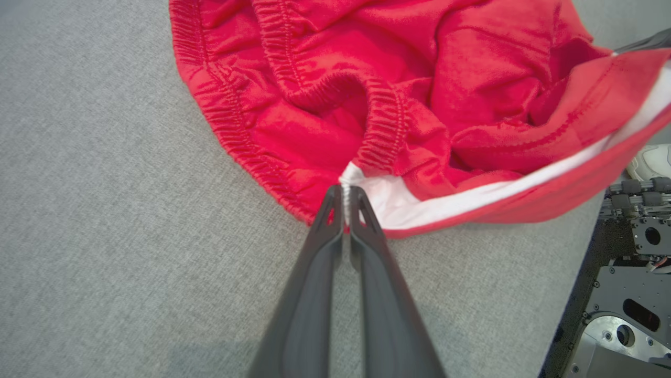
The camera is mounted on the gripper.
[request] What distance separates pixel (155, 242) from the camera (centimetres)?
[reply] Its depth is about 12 centimetres.
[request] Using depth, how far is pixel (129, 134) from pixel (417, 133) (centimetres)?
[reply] Approximately 15 centimetres.
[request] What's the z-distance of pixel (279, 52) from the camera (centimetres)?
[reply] The depth is 13 centimetres.
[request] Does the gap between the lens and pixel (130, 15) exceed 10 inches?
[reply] no
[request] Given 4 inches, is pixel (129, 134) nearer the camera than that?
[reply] no
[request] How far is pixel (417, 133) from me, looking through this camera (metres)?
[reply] Close to 0.11 metres.
